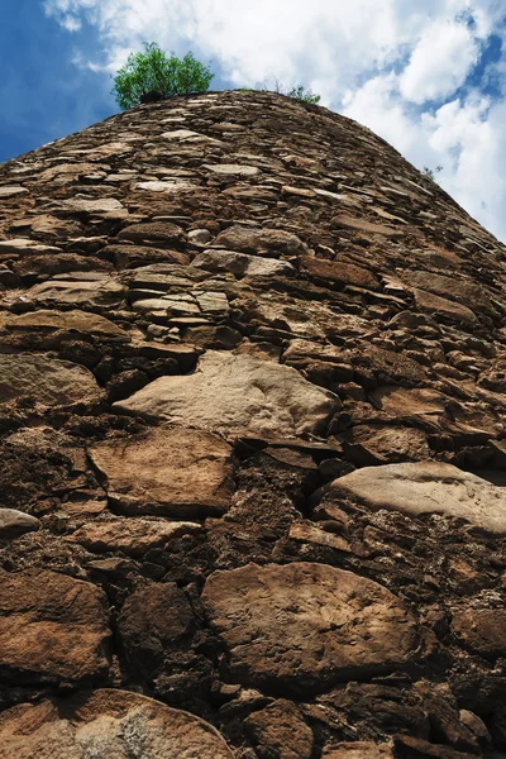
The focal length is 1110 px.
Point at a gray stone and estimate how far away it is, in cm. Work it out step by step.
Position in the image: (235, 399)
Edges: (114, 404), (339, 404)
Span in the image = 339 − 114 = 225 px
Actual span ≈ 45.0 cm
Depth = focal length × actual span ÷ span in the image = 1110 × 45.0 ÷ 225 = 222.0 cm
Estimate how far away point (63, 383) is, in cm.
220.4
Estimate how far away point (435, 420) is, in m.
2.315
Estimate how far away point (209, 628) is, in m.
1.767
